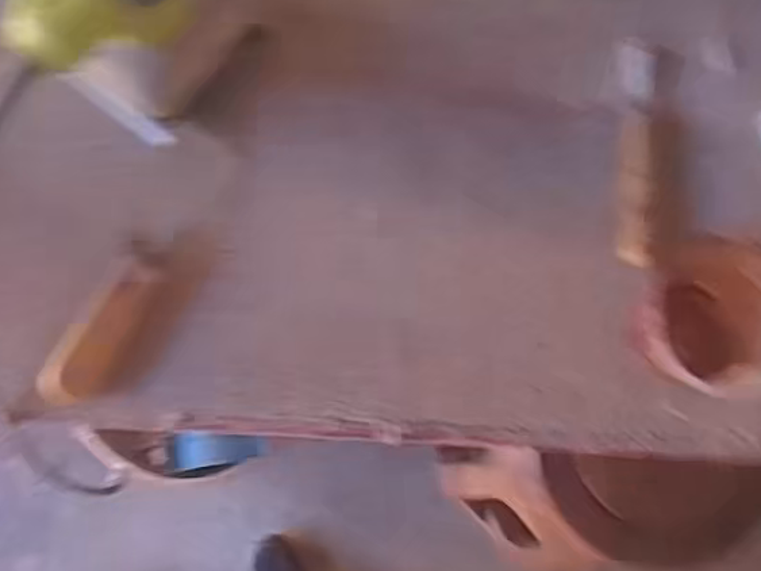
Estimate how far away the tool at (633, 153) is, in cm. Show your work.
Edges: (636, 39), (634, 268)
Physical size parallel to the image plane ~ 14.7 cm
Apparent size = sqrt((636 - 634)**2 + (268 - 39)**2) = 229 px
Focal length ~ 780 px
Distance = focal length * physical size / apparent size = 780 * 14.7 / 229 = 50.1 cm
